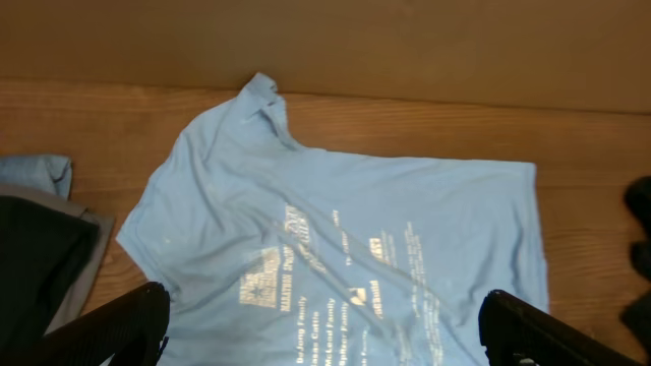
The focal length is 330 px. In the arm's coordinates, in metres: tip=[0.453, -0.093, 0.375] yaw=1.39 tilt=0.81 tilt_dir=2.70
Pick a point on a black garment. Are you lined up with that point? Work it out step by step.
Black garment: pixel (37, 269)
Where the gripper would land, going straight down: (251, 294)
Gap right in the image ≈ -0.211 m
Gap up in the image ≈ 0.019 m
Image right, in the arm's axes = (cos(yaw), sin(yaw)) = (cos(1.39), sin(1.39)) = (0.180, 0.984)
Image up, in the arm's axes = (-sin(yaw), cos(yaw)) = (-0.984, 0.180)
Move = gap right × image right + gap up × image up = -0.211 × (0.180, 0.984) + 0.019 × (-0.984, 0.180) = (-0.057, -0.204) m
New position = tip + move = (0.453, -0.093) + (-0.057, -0.204) = (0.396, -0.297) m
Length of the move = √((-0.057)² + (-0.204)²) = 0.212 m
Lined up (within 0.02 m)? 0.212 ≥ 0.02, so no
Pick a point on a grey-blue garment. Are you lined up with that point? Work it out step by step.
Grey-blue garment: pixel (38, 174)
Where the gripper would land, going straight down: (251, 294)
Gap right in the image ≈ -0.256 m
Gap up in the image ≈ 0.128 m
Image right, in the arm's axes = (cos(yaw), sin(yaw)) = (cos(1.39), sin(1.39)) = (0.180, 0.984)
Image up, in the arm's axes = (-sin(yaw), cos(yaw)) = (-0.984, 0.180)
Move = gap right × image right + gap up × image up = -0.256 × (0.180, 0.984) + 0.128 × (-0.984, 0.180) = (-0.172, -0.229) m
New position = tip + move = (0.453, -0.093) + (-0.172, -0.229) = (0.281, -0.322) m
Length of the move = √((-0.172)² + (-0.229)²) = 0.286 m
Lined up (within 0.02 m)? 0.286 ≥ 0.02, so no
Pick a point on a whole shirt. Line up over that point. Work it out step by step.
Whole shirt: pixel (336, 234)
Where the gripper would land, going straight down: (251, 294)
Gap right in the image ≈ 0.116 m
Gap up in the image ≈ 0.086 m
Image right, in the arm's axes = (cos(yaw), sin(yaw)) = (cos(1.39), sin(1.39)) = (0.180, 0.984)
Image up, in the arm's axes = (-sin(yaw), cos(yaw)) = (-0.984, 0.180)
Move = gap right × image right + gap up × image up = 0.116 × (0.180, 0.984) + 0.086 × (-0.984, 0.180) = (-0.064, 0.130) m
New position = tip + move = (0.453, -0.093) + (-0.064, 0.130) = (0.389, 0.037) m
Length of the move = √((-0.064)² + 0.130²) = 0.145 m
Already lined up (within 0.02 m)? 0.145 ≥ 0.02, so no
